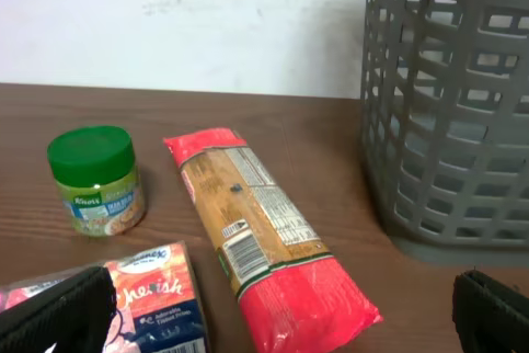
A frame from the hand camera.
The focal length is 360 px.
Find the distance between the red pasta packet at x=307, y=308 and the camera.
23.9 cm.
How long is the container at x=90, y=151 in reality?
9.9 cm.
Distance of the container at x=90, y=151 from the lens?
29.1 cm.
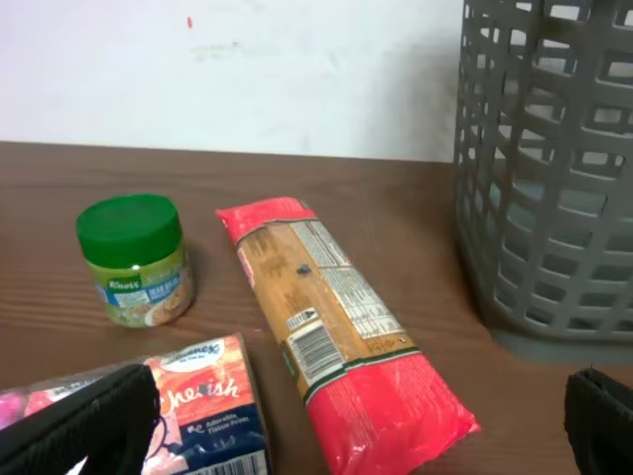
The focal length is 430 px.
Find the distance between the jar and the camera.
29.0 cm.
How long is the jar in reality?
9.8 cm.
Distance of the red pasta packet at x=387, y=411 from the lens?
24.1 cm.
